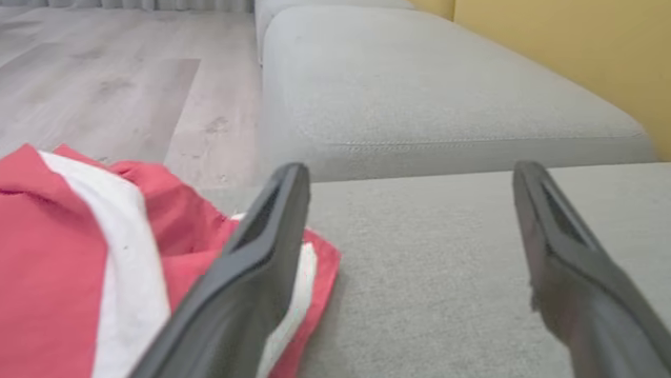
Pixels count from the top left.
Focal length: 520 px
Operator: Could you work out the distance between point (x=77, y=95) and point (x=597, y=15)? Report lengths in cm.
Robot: approx 161.8 centimeters
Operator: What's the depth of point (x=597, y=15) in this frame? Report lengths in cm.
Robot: The depth is 89.3 centimeters.
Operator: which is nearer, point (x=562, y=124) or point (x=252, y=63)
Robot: Point (x=562, y=124) is the nearer one.
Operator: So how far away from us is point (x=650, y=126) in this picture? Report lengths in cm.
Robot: Close to 77.8 centimeters.
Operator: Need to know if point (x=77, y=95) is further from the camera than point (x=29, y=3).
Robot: Nope.
